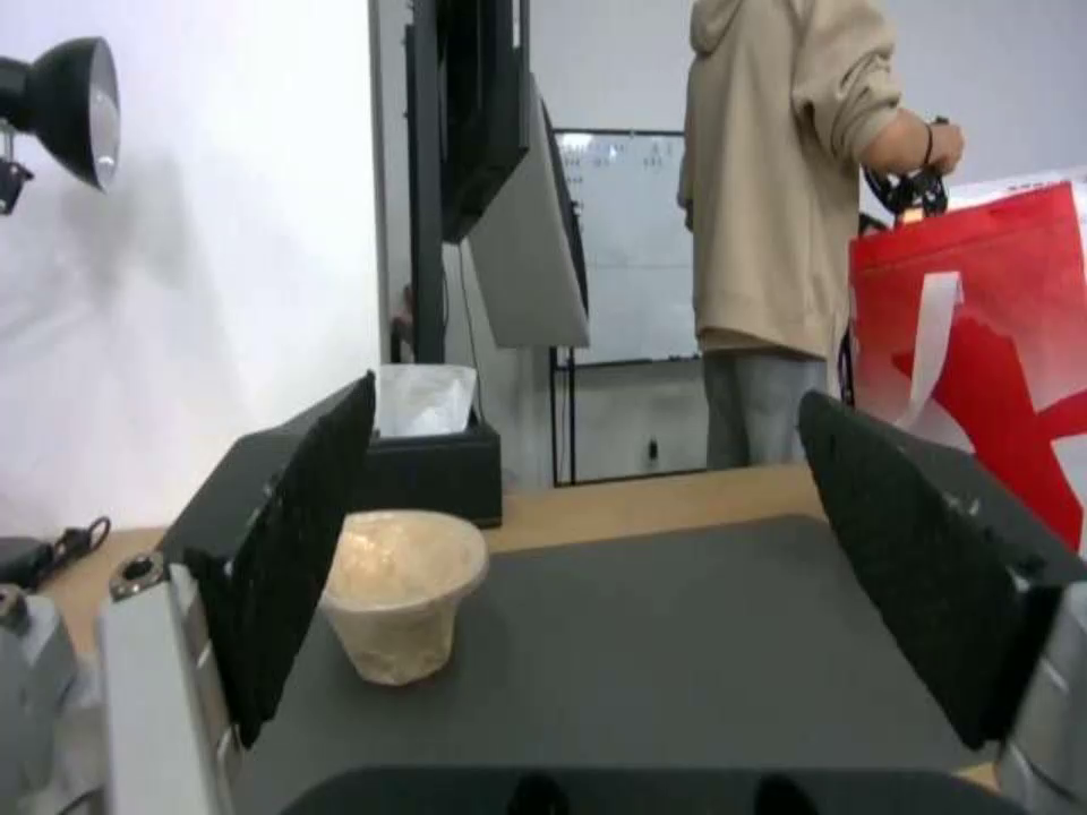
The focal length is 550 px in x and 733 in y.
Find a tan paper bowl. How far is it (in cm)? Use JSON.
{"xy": [405, 567], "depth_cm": 50.3}
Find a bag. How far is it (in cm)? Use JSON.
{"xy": [972, 296], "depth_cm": 48.1}
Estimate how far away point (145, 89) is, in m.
0.763
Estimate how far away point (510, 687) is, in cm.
41.1
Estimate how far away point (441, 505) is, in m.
0.722
